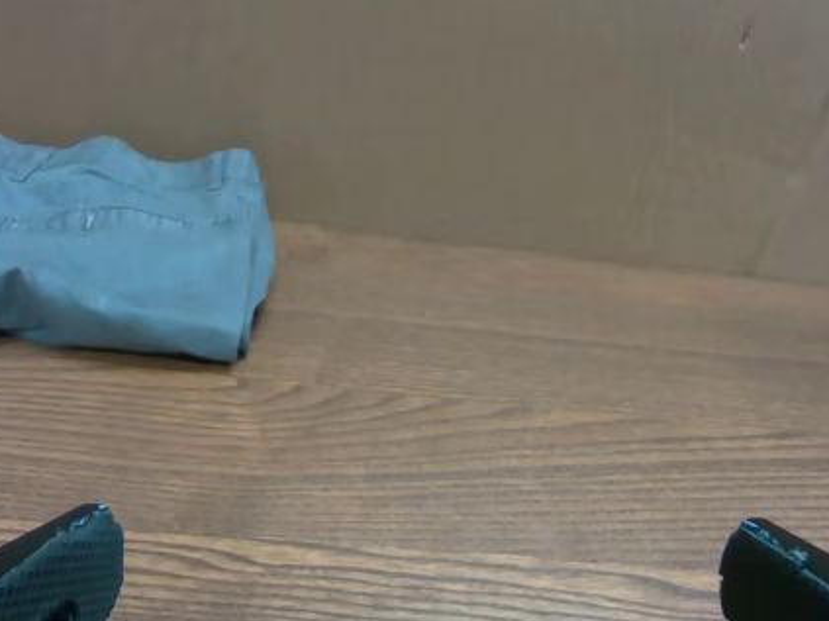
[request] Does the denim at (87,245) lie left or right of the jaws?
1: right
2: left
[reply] 2
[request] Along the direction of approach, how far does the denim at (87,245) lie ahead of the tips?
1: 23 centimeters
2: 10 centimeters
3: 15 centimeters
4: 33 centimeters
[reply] 4
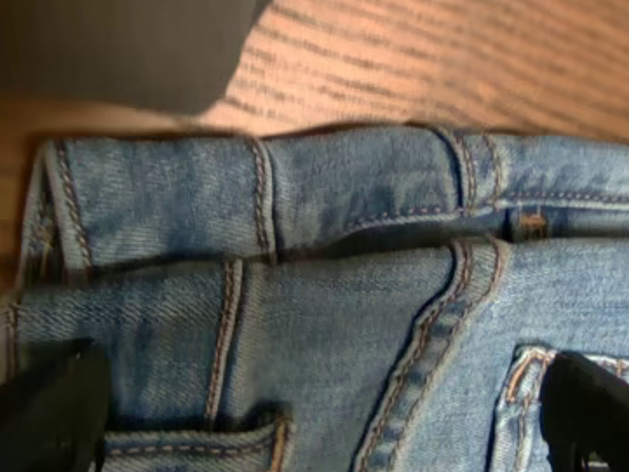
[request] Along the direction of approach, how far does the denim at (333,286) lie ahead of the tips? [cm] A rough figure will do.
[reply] 3 centimeters.
